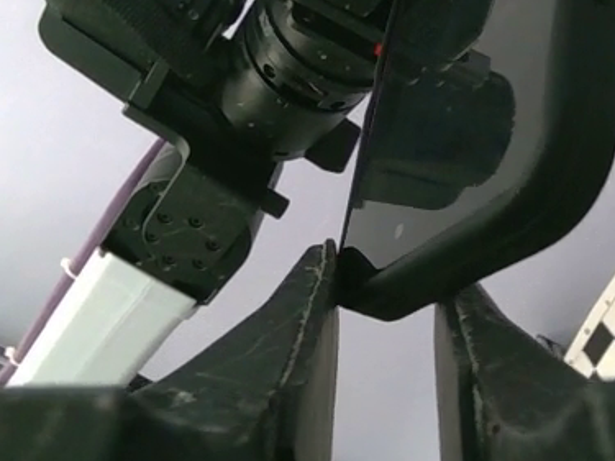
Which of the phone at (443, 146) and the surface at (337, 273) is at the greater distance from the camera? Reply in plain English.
The surface at (337, 273), I'd say.
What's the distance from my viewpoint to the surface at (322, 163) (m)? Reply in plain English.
It's 0.319 m away.
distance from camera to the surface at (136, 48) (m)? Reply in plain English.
It's 0.280 m away.
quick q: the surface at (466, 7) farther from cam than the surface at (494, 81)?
Yes
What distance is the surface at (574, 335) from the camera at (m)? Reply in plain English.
0.793 m or so.
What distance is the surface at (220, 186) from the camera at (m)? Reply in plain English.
The surface at (220, 186) sits about 0.314 m away.
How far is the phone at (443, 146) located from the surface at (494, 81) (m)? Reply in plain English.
My estimate is 0.015 m.
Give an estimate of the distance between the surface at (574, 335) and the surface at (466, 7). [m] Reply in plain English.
Close to 0.736 m.
